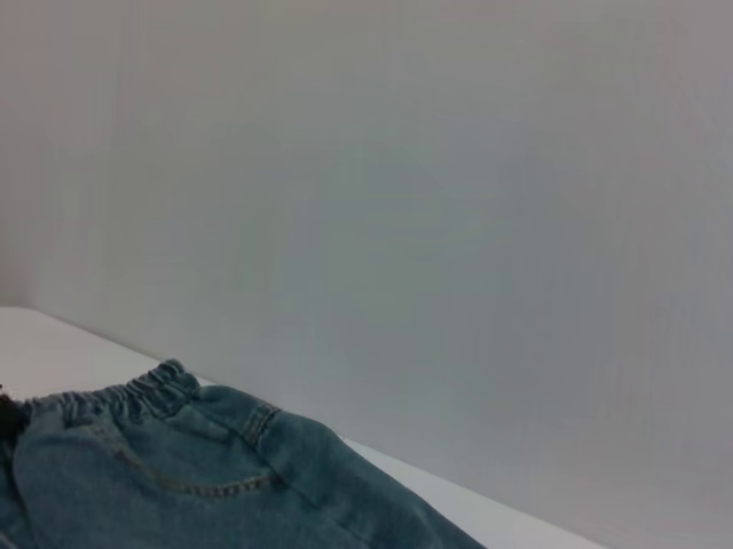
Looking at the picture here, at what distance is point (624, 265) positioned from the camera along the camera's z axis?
0.40m

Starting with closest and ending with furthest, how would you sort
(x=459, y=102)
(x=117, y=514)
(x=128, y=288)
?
(x=117, y=514) → (x=459, y=102) → (x=128, y=288)

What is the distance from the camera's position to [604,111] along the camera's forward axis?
395mm

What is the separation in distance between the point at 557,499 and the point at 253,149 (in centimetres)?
34.0

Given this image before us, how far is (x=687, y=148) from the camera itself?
371 millimetres

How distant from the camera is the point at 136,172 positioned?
63.5 cm

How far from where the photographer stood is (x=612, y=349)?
0.40 m

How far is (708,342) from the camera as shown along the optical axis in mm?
372

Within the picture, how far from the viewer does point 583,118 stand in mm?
402

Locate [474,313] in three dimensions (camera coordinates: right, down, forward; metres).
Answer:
(0.066, 0.025, 0.454)

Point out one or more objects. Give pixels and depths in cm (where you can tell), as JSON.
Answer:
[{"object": "shorts", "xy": [207, 493]}, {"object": "waist", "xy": [127, 395], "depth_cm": 49.2}]

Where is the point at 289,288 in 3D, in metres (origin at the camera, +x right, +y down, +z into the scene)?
(-0.067, 0.010, 0.545)

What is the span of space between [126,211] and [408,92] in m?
0.32

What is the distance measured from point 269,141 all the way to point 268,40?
76 mm

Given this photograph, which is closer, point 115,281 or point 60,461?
point 60,461

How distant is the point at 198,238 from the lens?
599mm

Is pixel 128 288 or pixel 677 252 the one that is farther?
pixel 128 288

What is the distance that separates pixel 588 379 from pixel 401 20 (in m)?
0.26
